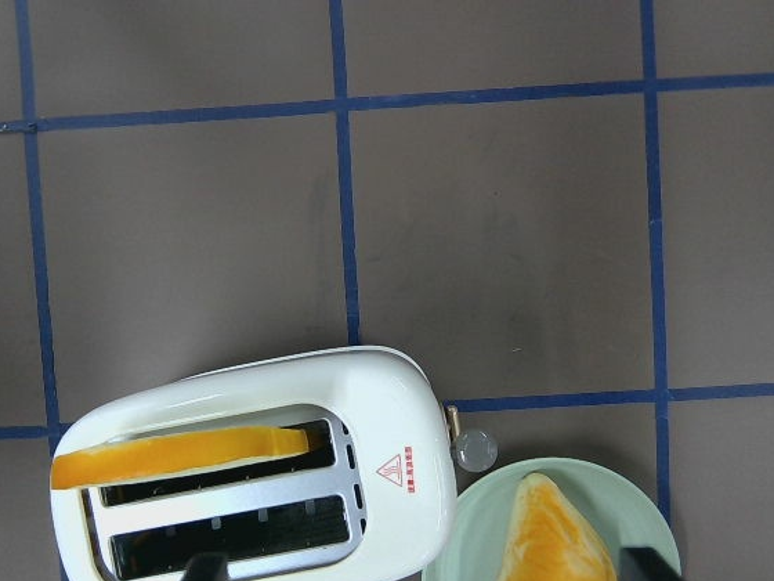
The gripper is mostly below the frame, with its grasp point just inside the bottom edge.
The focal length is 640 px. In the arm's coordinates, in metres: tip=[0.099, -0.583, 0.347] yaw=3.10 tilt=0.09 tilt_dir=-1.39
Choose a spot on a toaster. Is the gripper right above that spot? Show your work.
Toaster: pixel (351, 515)
Where the gripper would land: (402, 439)
Error right in the picture: about -0.028 m
Error up in the picture: about -0.042 m
Picture right, in the arm's axes = (cos(yaw), sin(yaw)) = (cos(3.10), sin(3.10)) = (-0.999, 0.042)
Picture up, in the arm's axes = (-sin(yaw), cos(yaw)) = (-0.042, -0.999)
Move = error right * picture right + error up * picture up = -0.028 * (-0.999, 0.042) + (-0.042) * (-0.042, -0.999) = (0.030, 0.041) m
Target = tip + move = (0.099, -0.583) + (0.030, 0.041) = (0.129, -0.542) m
Distance to move = sqrt(0.030^2 + 0.041^2) = 0.051 m
Lined up (within 0.02 m)? 0.051 >= 0.02, so no
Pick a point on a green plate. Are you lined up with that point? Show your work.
Green plate: pixel (459, 580)
Where the gripper would land: (402, 439)
Error right in the picture: about 0.048 m
Error up in the picture: about -0.144 m
Picture right, in the arm's axes = (cos(yaw), sin(yaw)) = (cos(3.10), sin(3.10)) = (-0.999, 0.042)
Picture up, in the arm's axes = (-sin(yaw), cos(yaw)) = (-0.042, -0.999)
Move = error right * picture right + error up * picture up = 0.048 * (-0.999, 0.042) + (-0.144) * (-0.042, -0.999) = (-0.042, 0.146) m
Target = tip + move = (0.099, -0.583) + (-0.042, 0.146) = (0.057, -0.437) m
Distance to move = sqrt((-0.042)^2 + 0.146^2) = 0.152 m
Lined up (within 0.02 m)? 0.152 >= 0.02, so no
